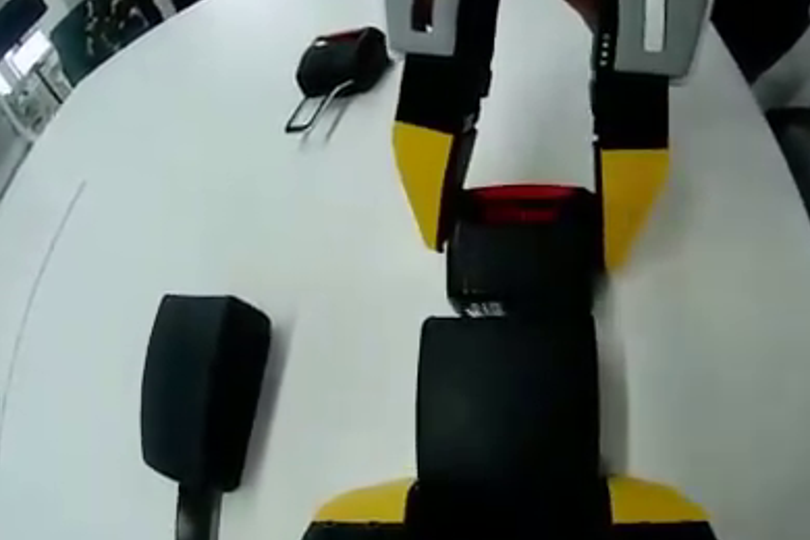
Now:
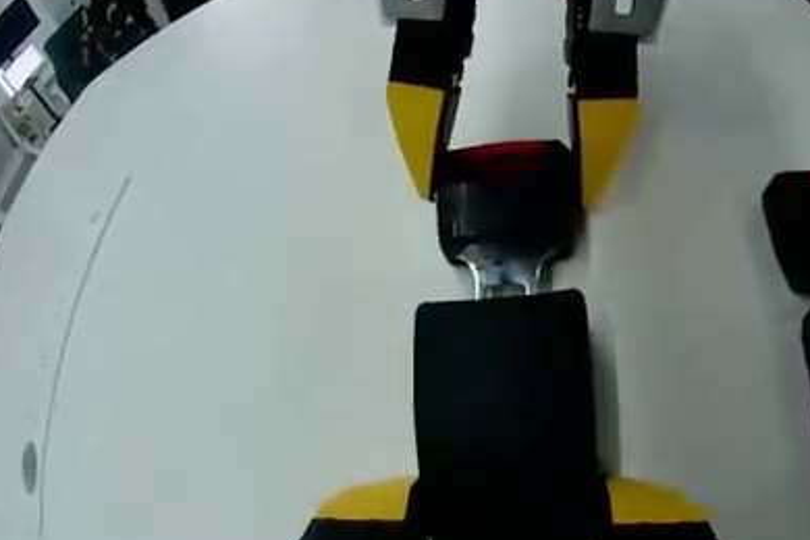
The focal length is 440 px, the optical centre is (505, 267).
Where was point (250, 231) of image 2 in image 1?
[134, 223]
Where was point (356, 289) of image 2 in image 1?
[173, 269]
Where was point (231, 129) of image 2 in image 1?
[148, 138]
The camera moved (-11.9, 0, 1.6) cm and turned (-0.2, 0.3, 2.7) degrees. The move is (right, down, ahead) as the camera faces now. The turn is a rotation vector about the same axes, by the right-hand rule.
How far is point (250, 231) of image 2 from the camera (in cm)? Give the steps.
In image 1: (134, 223)
Lens distortion: too large to triangulate
Depth by eye ≈ 19.6 cm
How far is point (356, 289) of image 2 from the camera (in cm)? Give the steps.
In image 1: (173, 269)
Lens distortion: too large to triangulate
Depth by eye ≈ 17.0 cm
